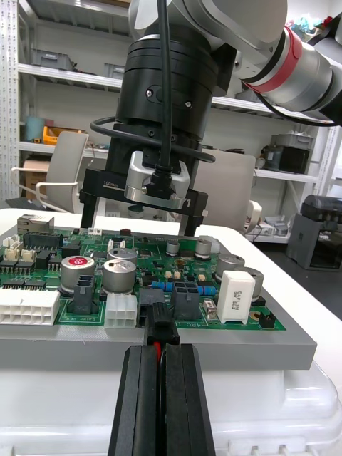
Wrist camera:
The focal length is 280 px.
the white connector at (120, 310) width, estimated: 1.4 cm
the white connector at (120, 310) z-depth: 12.9 cm
